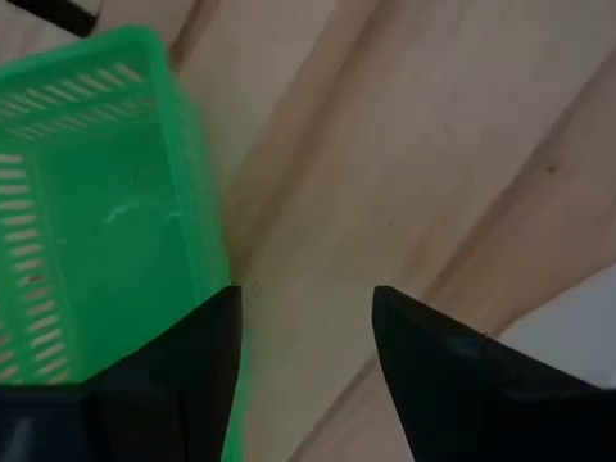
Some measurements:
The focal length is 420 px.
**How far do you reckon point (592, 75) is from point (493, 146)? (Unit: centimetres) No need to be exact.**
4cm or so.

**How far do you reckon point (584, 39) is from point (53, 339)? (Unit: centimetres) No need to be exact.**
25cm or so.

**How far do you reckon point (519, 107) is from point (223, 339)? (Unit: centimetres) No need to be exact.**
14cm or so.

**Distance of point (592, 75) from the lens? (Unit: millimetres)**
159mm, roughly.

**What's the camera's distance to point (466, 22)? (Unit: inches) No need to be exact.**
Estimated at 6in.

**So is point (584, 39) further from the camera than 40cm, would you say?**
No

